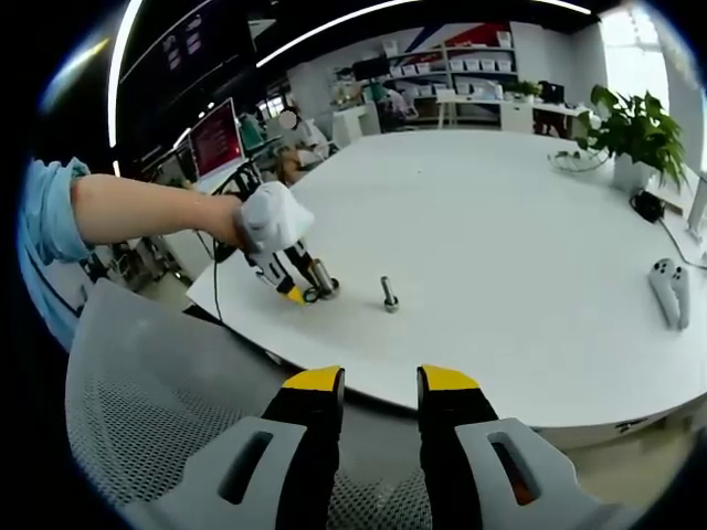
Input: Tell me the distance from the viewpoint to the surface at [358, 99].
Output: From the lens, the surface at [358, 99] is about 391.7 cm away.
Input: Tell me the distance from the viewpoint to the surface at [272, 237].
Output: From the lens, the surface at [272, 237] is about 23.1 cm away.
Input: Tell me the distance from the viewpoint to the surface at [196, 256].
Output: From the lens, the surface at [196, 256] is about 177.5 cm away.
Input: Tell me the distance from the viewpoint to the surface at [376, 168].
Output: From the lens, the surface at [376, 168] is about 74.9 cm away.
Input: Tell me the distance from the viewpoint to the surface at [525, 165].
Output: From the lens, the surface at [525, 165] is about 56.7 cm away.
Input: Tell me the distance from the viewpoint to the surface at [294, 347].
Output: From the lens, the surface at [294, 347] is about 30.9 cm away.
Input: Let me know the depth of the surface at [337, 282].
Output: Looking through the camera, the surface at [337, 282] is about 37.5 cm away.
